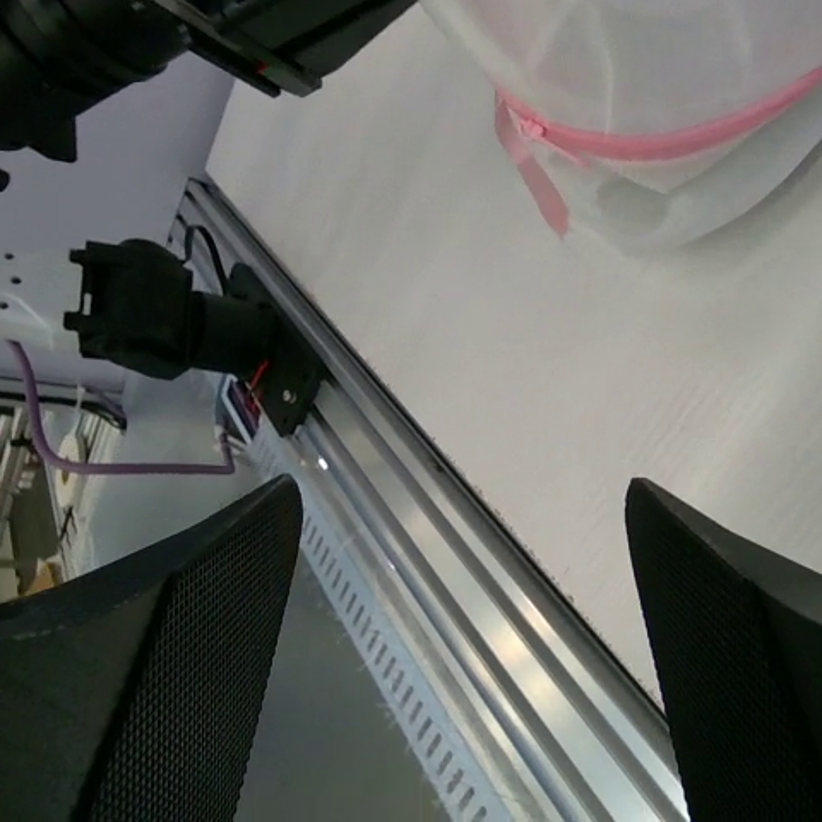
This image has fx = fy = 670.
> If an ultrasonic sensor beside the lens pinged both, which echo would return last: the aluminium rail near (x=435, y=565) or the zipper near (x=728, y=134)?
the aluminium rail
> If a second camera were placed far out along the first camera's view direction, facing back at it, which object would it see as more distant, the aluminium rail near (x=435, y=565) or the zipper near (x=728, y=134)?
the zipper
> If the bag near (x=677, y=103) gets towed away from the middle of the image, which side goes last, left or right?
left
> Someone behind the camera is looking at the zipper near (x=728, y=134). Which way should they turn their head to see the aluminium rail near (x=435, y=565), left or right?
left
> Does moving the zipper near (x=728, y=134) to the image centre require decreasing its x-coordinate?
yes
